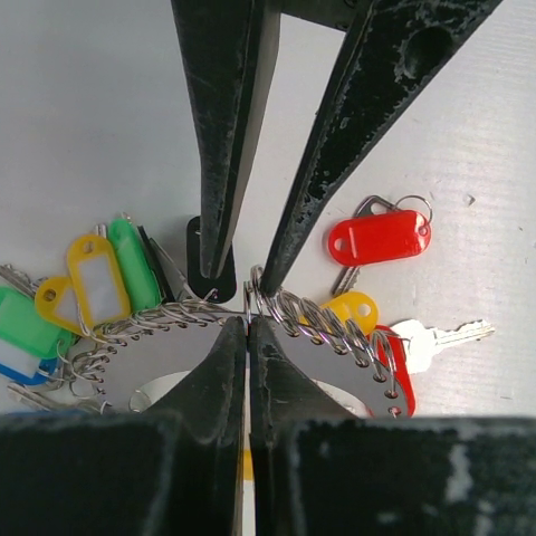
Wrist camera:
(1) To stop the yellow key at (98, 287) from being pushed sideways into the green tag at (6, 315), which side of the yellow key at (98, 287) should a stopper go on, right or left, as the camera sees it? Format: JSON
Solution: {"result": "left"}
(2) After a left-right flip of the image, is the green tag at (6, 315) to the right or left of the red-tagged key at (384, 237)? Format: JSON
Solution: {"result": "right"}
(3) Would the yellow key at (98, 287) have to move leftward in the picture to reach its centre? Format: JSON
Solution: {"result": "no"}
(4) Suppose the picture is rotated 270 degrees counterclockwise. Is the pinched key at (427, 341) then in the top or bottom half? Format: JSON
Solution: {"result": "bottom"}
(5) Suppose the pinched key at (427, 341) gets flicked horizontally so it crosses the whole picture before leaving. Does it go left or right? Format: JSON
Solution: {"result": "left"}
